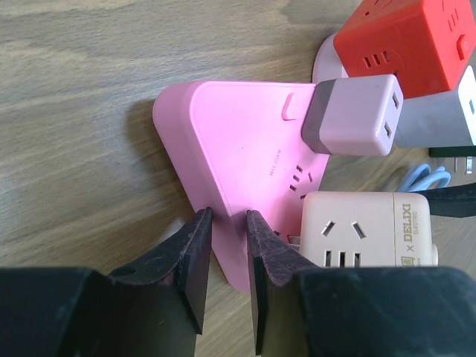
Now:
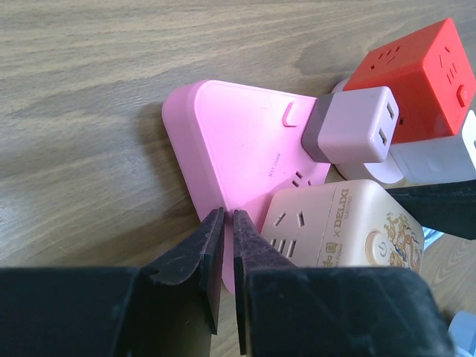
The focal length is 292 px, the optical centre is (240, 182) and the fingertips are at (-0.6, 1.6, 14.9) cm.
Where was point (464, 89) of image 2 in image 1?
[465, 39]
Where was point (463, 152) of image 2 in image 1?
[459, 113]
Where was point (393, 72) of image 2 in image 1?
[389, 17]
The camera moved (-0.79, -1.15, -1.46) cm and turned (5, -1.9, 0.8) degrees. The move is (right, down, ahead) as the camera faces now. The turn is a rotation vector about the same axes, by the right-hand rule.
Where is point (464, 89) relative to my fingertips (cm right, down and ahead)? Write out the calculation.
Match in image 1: (465, 39)
Lens distortion: small
Without the rotation = (465, 39) rotated by (-5, 1.9, -0.8) degrees = (470, 63)
Disparity in y = 63 - 89 = -26 px
Pixels from centre = 63 - 182 = -119 px
Depth = (focal length · move down - pixels from centre · move ahead) / disparity = (292 · (-1.15) - (-119) · (-1.46)) / (-26) = (-335.8 - 173.74) / (-26) = -509.54 / (-26) = 19.6 cm
Right of the camera ≈ 15.3 cm
Down from the camera ≈ -6.3 cm
Offset = (right, down, depth) - fingertips = (15.3, -6.3, 19.6) - (-0.6, 1.6, 14.9) = (15.9, -7.9, 4.7) cm
Between the fingers? no
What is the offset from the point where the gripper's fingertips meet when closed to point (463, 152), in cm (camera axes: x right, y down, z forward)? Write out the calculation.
Match in image 1: (459, 113)
Lens distortion: small, but the point shifts too little to triangulate reliably
Depth ≈ 21.9 cm
Right of the camera ≈ 17.0 cm
Down from the camera ≈ -2.3 cm
Offset = (right, down, depth) - fingertips = (17.0, -2.3, 21.9) - (-0.6, 1.6, 14.9) = (17.6, -3.9, 7.0) cm
Between the fingers? no
